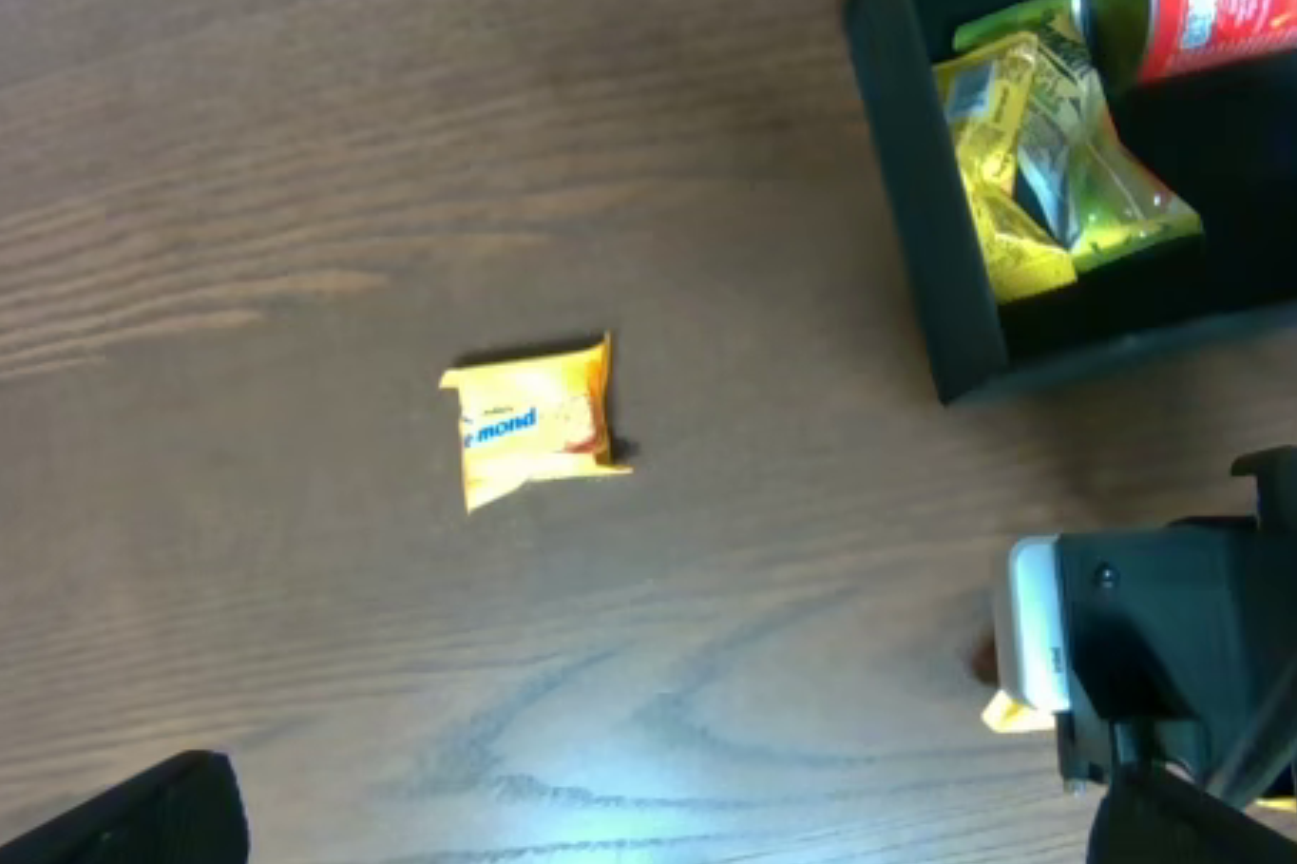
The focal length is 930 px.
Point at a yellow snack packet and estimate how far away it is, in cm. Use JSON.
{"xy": [534, 417], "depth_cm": 38.0}
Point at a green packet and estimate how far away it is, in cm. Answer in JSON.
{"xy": [1113, 215], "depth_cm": 36.0}
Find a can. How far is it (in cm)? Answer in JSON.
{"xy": [1175, 18], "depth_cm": 33.4}
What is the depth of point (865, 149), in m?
0.403
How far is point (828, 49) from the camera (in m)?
0.407
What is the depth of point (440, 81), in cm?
42.0
